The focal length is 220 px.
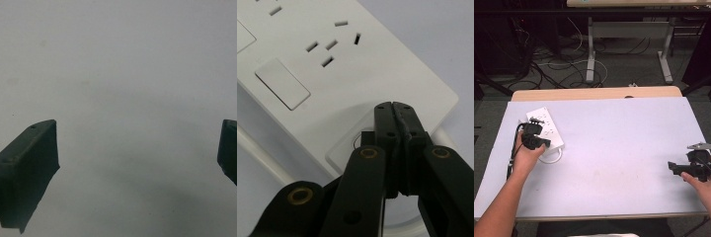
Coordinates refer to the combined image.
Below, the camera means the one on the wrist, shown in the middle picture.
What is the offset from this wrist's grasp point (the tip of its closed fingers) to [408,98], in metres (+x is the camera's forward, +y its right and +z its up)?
(0.009, 0.009, 0.019)

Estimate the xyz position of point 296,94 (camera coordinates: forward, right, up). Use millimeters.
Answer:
(119, -31, 13)

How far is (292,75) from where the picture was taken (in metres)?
0.121

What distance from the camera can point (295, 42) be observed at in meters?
0.127

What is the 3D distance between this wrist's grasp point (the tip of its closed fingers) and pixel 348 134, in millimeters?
25

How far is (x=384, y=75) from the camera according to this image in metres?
0.124

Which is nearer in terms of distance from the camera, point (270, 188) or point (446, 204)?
point (446, 204)

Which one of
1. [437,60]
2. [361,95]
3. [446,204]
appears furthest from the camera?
[437,60]

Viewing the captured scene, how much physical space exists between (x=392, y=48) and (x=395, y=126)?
0.207 feet

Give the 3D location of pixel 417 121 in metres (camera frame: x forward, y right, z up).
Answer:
(0.084, 0.025, -0.001)

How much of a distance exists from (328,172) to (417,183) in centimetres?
4.9

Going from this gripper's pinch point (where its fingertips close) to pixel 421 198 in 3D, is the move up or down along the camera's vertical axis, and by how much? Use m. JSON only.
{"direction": "down", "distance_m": 0.022}

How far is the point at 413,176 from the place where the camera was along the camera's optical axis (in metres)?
0.078

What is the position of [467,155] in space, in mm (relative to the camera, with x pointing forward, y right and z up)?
(140, 77, -26)

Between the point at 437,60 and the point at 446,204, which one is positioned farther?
the point at 437,60

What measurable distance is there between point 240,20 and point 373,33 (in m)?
0.076

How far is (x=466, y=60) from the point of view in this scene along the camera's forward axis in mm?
158

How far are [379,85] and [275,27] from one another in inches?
2.72

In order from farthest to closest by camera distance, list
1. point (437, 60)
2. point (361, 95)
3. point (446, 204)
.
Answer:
point (437, 60)
point (361, 95)
point (446, 204)

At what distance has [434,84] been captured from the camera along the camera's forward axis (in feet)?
0.408

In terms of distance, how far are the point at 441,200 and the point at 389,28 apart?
13.8cm

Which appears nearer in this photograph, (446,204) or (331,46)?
(446,204)

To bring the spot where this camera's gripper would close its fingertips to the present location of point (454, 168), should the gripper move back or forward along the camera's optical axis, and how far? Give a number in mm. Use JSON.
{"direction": "back", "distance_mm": 48}

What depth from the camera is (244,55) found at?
123 mm

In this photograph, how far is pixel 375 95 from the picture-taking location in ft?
0.397

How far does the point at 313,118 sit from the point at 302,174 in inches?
1.54

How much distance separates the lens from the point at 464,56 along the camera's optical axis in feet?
0.522
